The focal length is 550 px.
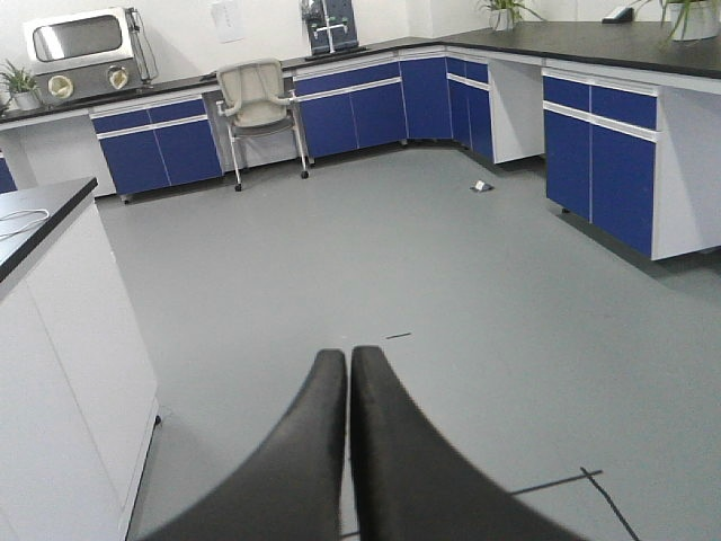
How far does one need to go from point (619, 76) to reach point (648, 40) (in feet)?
1.335

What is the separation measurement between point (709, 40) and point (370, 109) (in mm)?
2475

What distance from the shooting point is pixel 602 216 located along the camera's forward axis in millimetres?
2257

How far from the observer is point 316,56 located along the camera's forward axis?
430.4 cm

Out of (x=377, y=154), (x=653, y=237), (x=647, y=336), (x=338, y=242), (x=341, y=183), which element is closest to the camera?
(x=647, y=336)

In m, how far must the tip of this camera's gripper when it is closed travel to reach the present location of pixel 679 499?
1.398

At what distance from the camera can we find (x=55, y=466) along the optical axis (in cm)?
104.1

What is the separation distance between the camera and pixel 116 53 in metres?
3.931

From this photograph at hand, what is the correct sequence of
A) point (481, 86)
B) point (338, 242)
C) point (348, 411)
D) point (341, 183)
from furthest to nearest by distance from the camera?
point (341, 183), point (481, 86), point (338, 242), point (348, 411)

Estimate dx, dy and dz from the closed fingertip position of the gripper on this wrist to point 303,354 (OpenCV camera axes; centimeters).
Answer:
(-15.9, 35.3, 183.6)

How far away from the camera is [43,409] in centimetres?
103.6

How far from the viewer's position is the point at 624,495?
48.75 inches

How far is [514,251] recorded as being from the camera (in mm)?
2411

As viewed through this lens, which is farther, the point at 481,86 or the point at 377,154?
the point at 377,154

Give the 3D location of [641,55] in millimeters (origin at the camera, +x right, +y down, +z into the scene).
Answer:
(992, -645, 1895)

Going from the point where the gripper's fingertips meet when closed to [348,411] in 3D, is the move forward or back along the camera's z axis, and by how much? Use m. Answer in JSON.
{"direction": "back", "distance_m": 0.021}

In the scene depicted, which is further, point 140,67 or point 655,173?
point 140,67

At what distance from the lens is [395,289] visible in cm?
228.6

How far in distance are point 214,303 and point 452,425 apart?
129.0cm

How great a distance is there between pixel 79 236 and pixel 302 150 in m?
2.930

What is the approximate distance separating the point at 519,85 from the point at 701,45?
1335 mm

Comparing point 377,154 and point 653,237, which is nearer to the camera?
point 653,237

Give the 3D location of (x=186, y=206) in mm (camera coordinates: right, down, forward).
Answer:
(-1129, -273, 3867)

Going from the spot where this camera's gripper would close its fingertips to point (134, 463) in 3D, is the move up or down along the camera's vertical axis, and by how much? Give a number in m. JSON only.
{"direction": "down", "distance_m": 0.530}

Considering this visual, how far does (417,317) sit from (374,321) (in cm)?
16.1

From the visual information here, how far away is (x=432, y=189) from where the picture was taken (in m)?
3.334

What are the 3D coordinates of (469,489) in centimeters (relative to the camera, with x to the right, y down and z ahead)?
(1.5, 3.0, 6.8)
